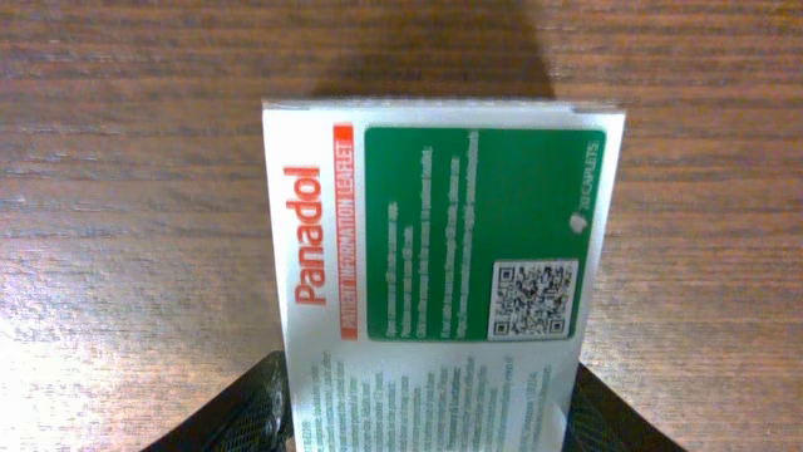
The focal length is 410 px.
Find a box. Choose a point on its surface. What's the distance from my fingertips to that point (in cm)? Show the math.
Where the fingertips would meet: pixel (397, 374), depth ≈ 9.5 cm
Box: pixel (442, 195), depth ≈ 5.7 cm
Forward = object depth - fingertip depth = 5.7 - 9.5 = -3.8 cm
Right of the fingertips ≈ 0.6 cm
Down from the fingertips ≈ -3.9 cm
Straight-line distance = √(forward² + right² + down²) = √((-3.8)² + 0.6² + (-3.9)²) = 5.5 cm
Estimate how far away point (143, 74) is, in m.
0.079
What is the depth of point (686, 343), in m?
0.098
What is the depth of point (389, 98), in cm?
7.9
